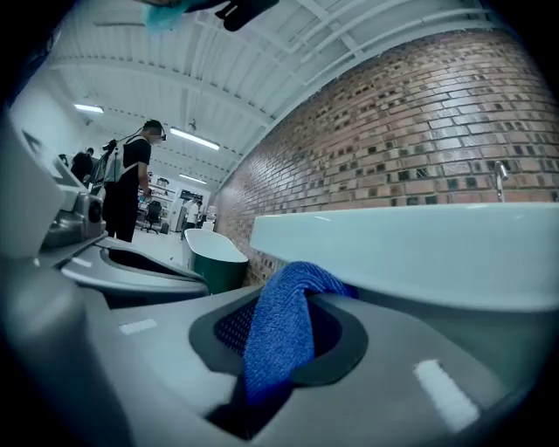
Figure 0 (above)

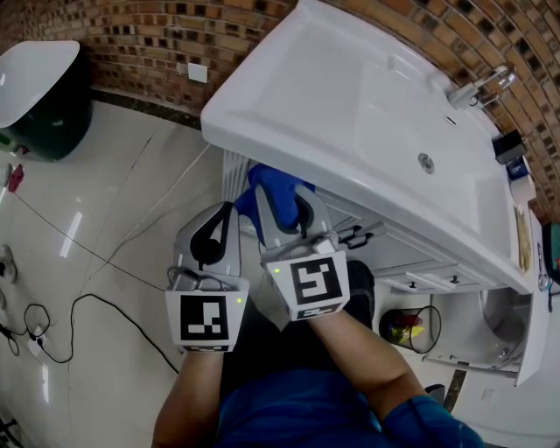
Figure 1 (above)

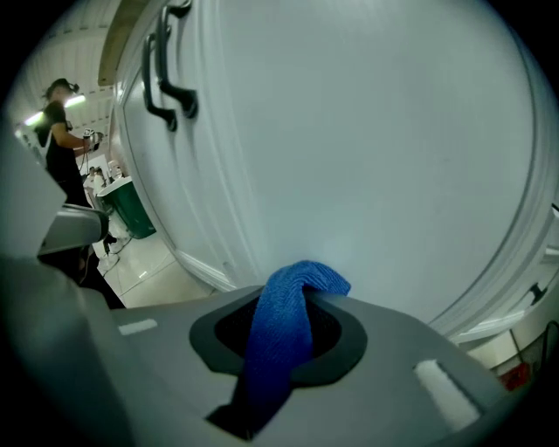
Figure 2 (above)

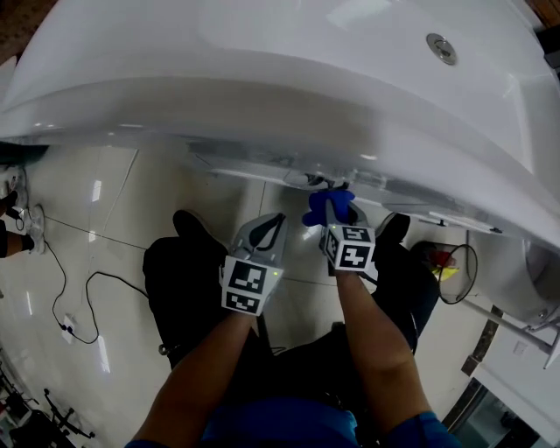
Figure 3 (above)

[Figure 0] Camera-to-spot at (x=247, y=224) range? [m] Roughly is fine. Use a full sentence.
The depth at the spot at (x=247, y=224) is 1.6 metres.
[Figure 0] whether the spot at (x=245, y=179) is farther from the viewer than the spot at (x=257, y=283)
Yes
